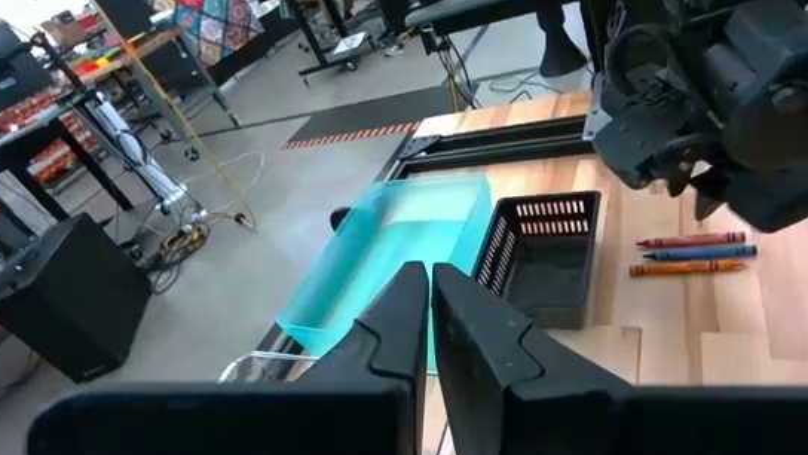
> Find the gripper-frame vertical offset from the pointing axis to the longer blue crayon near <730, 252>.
Down by 13.9 cm.
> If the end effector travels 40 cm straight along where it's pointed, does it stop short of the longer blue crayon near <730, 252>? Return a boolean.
False
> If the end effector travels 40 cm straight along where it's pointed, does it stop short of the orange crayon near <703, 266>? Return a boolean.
False
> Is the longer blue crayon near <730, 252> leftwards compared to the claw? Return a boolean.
False
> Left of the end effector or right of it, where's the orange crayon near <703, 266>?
Right.
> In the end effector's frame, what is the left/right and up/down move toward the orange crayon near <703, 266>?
Right by 27.9 cm and down by 15.2 cm.
